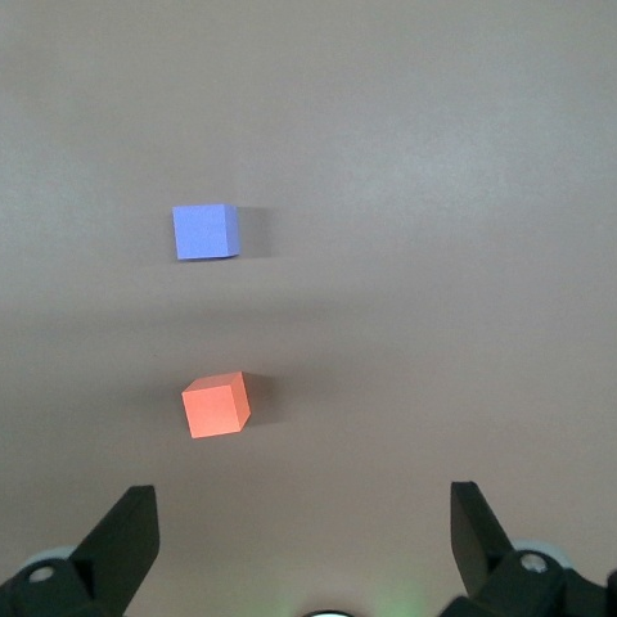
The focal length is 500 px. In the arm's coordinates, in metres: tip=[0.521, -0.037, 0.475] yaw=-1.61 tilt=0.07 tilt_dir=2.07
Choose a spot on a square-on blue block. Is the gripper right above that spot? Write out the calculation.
Square-on blue block: at (207, 234)
Spot straight below the gripper: (347, 300)
Offset right in the picture ≈ -0.157 m
Offset up in the picture ≈ 0.085 m
Picture right, in the arm's axes = (cos(yaw), sin(yaw)) = (cos(-1.61), sin(-1.61)) = (-0.039, -0.999)
Picture up, in the arm's axes = (-sin(yaw), cos(yaw)) = (0.999, -0.039)
Move = offset right · picture right + offset up · picture up = -0.157 · (-0.039, -0.999) + 0.085 · (0.999, -0.039) = (0.091, 0.154) m
Target = tip + move = (0.521, -0.037) + (0.091, 0.154) = (0.612, 0.117) m
Length of the move = √(0.091² + 0.154²) = 0.179 m
Lined up (within 0.02 m)? 0.179 ≥ 0.02, so no
